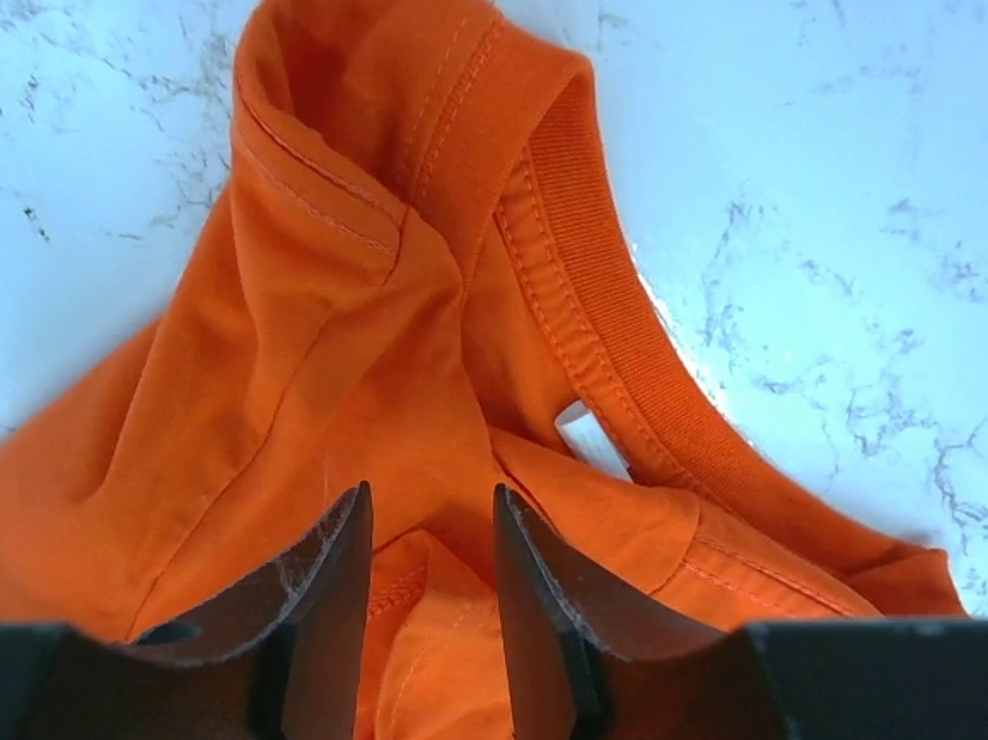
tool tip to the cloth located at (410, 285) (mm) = 50
